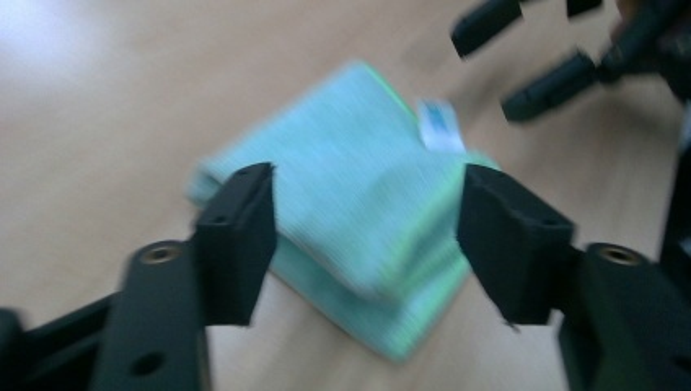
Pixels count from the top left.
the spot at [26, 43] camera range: 215 mm
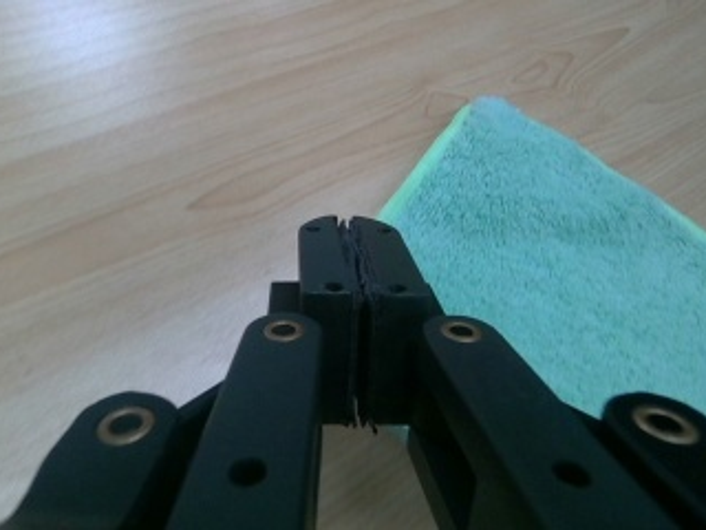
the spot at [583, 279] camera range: 206 mm
